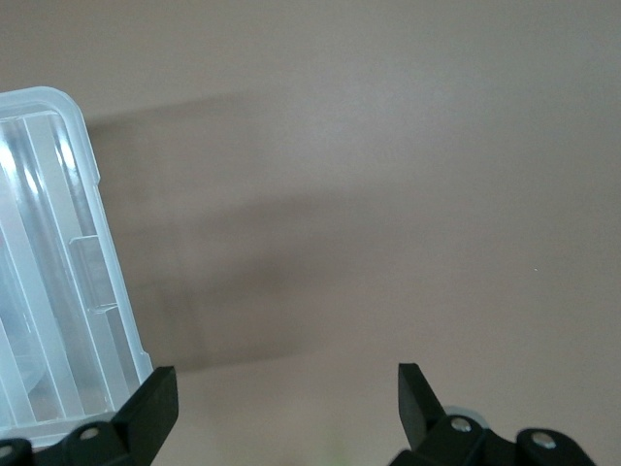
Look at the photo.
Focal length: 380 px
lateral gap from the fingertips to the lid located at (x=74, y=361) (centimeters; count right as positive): -26.5
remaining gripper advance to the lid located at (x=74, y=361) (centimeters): 26.0
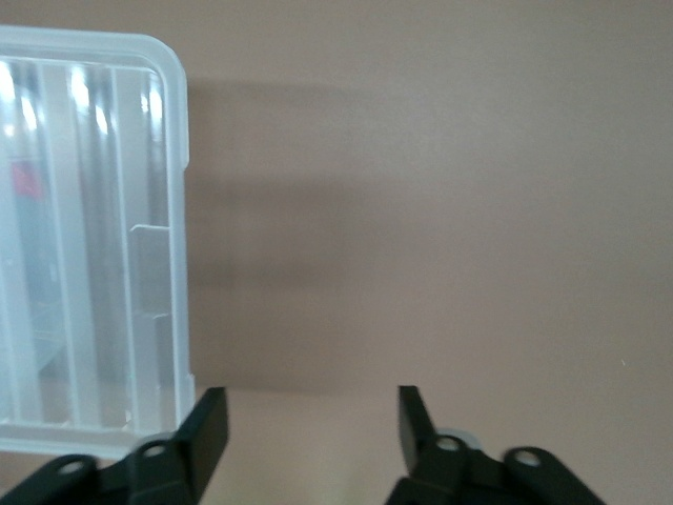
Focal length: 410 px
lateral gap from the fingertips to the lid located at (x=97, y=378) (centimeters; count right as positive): -22.6
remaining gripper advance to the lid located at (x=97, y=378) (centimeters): 22.8
